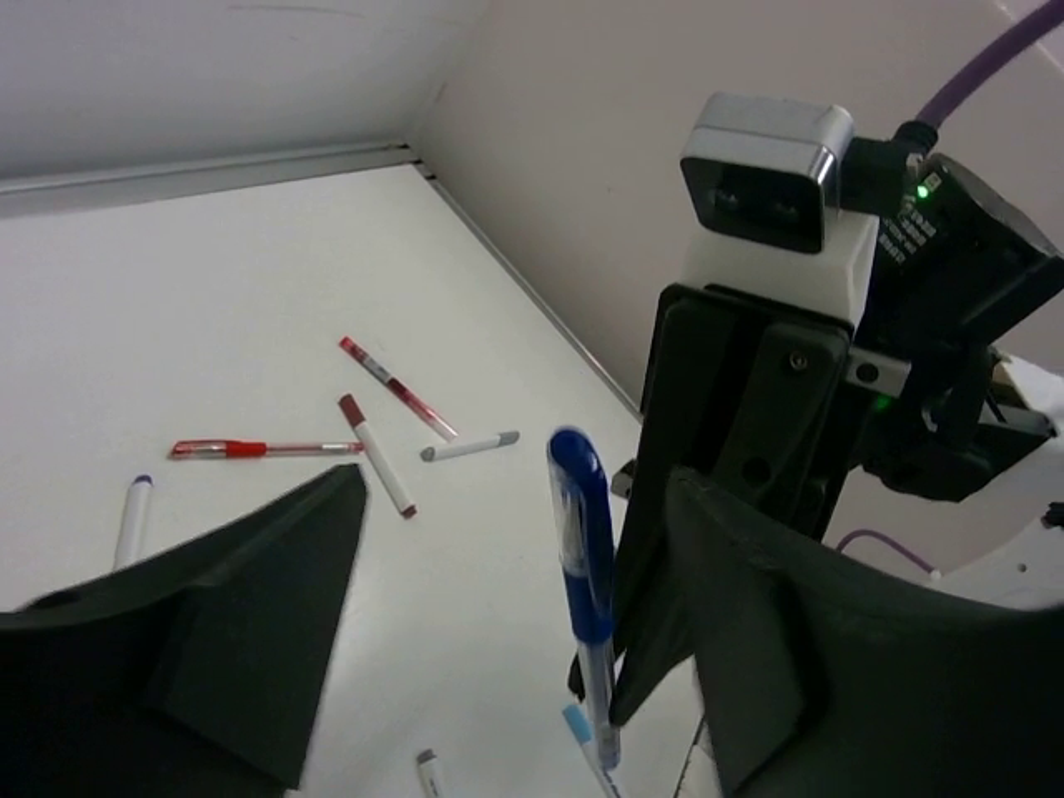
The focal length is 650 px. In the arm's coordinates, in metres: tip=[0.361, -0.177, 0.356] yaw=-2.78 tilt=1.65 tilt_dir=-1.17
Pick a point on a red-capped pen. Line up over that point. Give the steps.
Red-capped pen: pixel (187, 449)
Where the gripper would land: below the picture
Gap right in the picture ~ -0.076 m
Gap up in the picture ~ 0.214 m
Picture right, in the arm's axes = (cos(yaw), sin(yaw)) = (cos(-2.78), sin(-2.78)) = (-0.935, -0.354)
Picture up, in the arm's axes = (-sin(yaw), cos(yaw)) = (0.354, -0.935)
Move = gap right * picture right + gap up * picture up = -0.076 * (-0.935, -0.354) + 0.214 * (0.354, -0.935) = (0.147, -0.173) m
Goal = tip + move = (0.361, -0.177) + (0.147, -0.173) = (0.508, -0.350) m
Length of the move = sqrt(0.147**2 + (-0.173)**2) = 0.227 m
Lined up already (within 0.02 m)? 0.227 >= 0.02, so no
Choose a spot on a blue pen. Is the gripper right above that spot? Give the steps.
Blue pen: pixel (577, 477)
Where the gripper would land: below the picture
Gap right in the picture ~ 0.000 m
Gap up in the picture ~ -0.017 m (measured parallel to the ground, though from here the point appears above the landing spot)
Picture right, in the arm's axes = (cos(yaw), sin(yaw)) = (cos(-2.78), sin(-2.78)) = (-0.935, -0.354)
Picture up, in the arm's axes = (-sin(yaw), cos(yaw)) = (0.354, -0.935)
Move = gap right * picture right + gap up * picture up = 0.000 * (-0.935, -0.354) + (-0.017) * (0.354, -0.935) = (-0.006, 0.016) m
Goal = tip + move = (0.361, -0.177) + (-0.006, 0.016) = (0.355, -0.161) m
Length of the move = sqrt((-0.006)**2 + 0.016**2) = 0.017 m
Lined up (within 0.02 m)? 0.017 < 0.02, so yes
